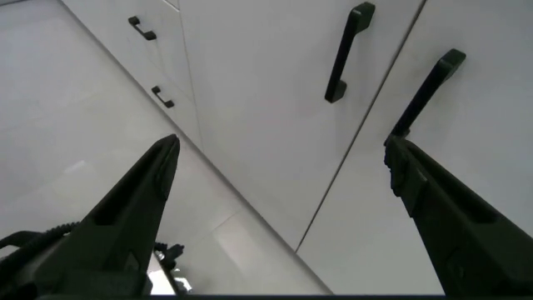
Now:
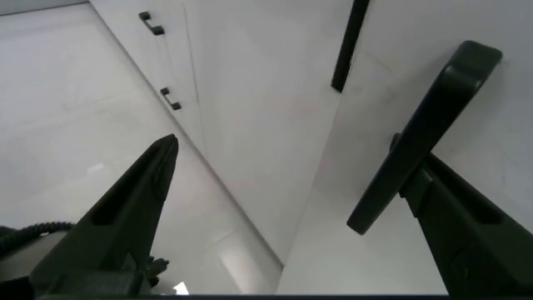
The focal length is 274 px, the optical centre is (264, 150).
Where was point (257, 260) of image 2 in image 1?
[257, 237]
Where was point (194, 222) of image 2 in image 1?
[196, 210]
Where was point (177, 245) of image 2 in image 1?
[183, 233]
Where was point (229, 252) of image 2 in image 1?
[230, 234]
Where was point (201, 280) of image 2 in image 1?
[207, 261]
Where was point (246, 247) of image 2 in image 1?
[246, 227]
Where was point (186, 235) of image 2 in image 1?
[190, 223]
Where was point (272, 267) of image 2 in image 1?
[273, 243]
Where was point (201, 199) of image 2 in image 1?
[199, 189]
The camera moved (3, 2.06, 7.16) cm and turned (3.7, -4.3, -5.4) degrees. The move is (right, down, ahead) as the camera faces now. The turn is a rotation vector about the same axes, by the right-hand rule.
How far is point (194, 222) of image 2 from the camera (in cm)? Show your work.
Match in image 1: (196, 210)
Lens distortion: small
Corrected for the turn = (196, 210) rotated by (-3.7, 4.3, 5.4) degrees = (210, 222)
Shift in x = 210 - 194 = 16 px
Pixels from centre = 210 - 264 = -54 px
Depth = (focal length * move right - pixels from centre * move ahead) / shift = (274 * 3 - (-54) * 7.16) / 16 = (822 - (-386.64)) / 16 = 1208.64 / 16 = 75.5 cm
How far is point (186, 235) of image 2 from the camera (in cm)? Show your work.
Match in image 1: (190, 223)
Lens distortion: small
Corrected for the turn = (190, 223) rotated by (-3.7, 4.3, 5.4) degrees = (203, 234)
Shift in x = 203 - 186 = 17 px
Pixels from centre = 203 - 264 = -61 px
Depth = (focal length * move right - pixels from centre * move ahead) / shift = (274 * 3 - (-61) * 7.16) / 17 = (822 - (-436.76)) / 17 = 1258.76 / 17 = 74.0 cm
